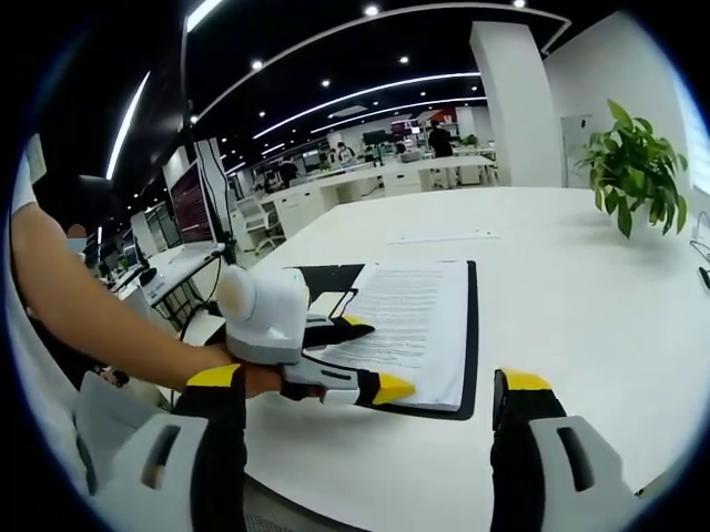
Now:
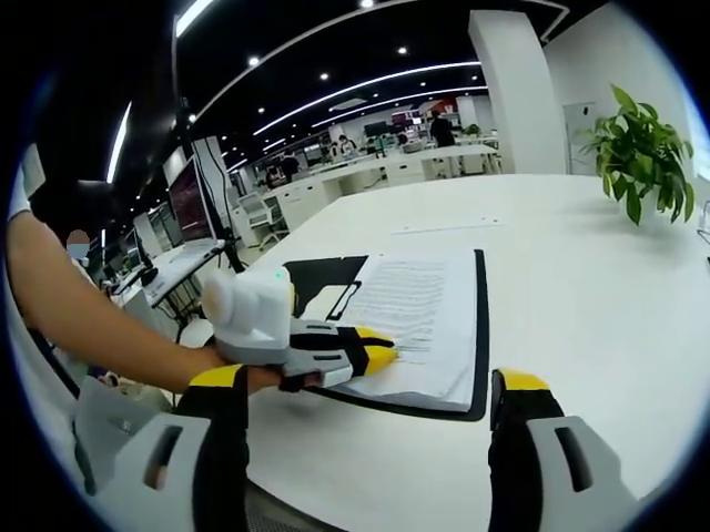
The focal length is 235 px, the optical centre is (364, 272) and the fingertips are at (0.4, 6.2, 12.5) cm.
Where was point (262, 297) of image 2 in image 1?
[282, 296]
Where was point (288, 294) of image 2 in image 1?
[305, 295]
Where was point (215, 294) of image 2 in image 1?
[236, 289]
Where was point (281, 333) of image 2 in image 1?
[295, 332]
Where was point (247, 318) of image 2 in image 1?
[266, 316]
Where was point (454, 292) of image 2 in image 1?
[447, 300]
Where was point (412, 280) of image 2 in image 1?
[407, 289]
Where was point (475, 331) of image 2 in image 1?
[465, 337]
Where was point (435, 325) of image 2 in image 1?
[429, 330]
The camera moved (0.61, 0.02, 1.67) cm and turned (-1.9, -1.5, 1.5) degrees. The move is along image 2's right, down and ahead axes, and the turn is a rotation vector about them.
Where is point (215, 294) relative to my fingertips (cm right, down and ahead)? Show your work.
In image 1: (236, 289)
Lens distortion: too large to triangulate
Depth by eye ≈ 14.0 cm
Right of the camera ≈ -10.4 cm
Down from the camera ≈ 1.6 cm
From the fingertips = (right, down, depth) - fingertips = (-10.4, 1.6, 14.0) - (0.4, 6.2, 12.5) = (-10.8, -4.6, 1.5) cm
If I closed now, would that point be between the fingertips? no
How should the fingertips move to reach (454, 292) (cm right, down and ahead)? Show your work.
In image 1: (447, 300)
Lens distortion: small
Corrected for the turn = (447, 300) rotated by (1.9, 1.5, -1.5) degrees = (454, 290)
Disparity in y = 290 - 292 = -2 px, too small to triangulate
Depth by eye ≈ 31.4 cm
Right of the camera ≈ 12.7 cm
Down from the camera ≈ 2.8 cm
From the fingertips = (right, down, depth) - fingertips = (12.7, 2.8, 31.4) - (0.4, 6.2, 12.5) = (12.3, -3.4, 18.9) cm
If I closed now, would that point be between the fingertips? no
